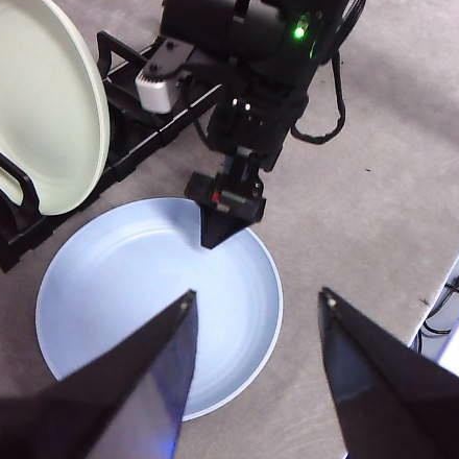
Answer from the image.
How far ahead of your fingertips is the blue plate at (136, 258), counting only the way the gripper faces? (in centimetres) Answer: 27.8cm
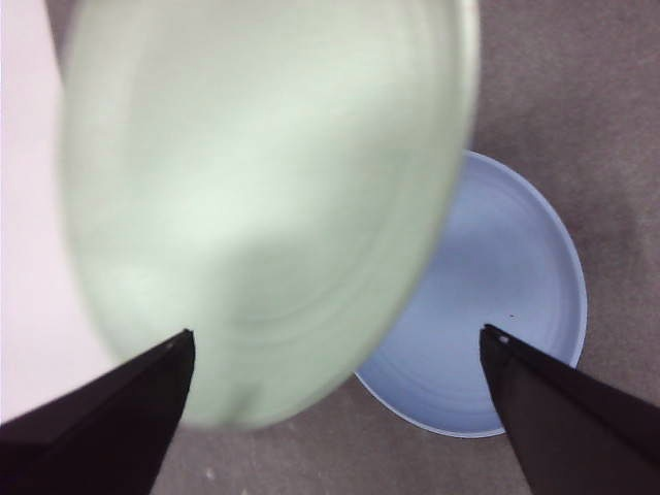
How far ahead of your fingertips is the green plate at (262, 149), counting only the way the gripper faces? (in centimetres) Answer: 8.2cm
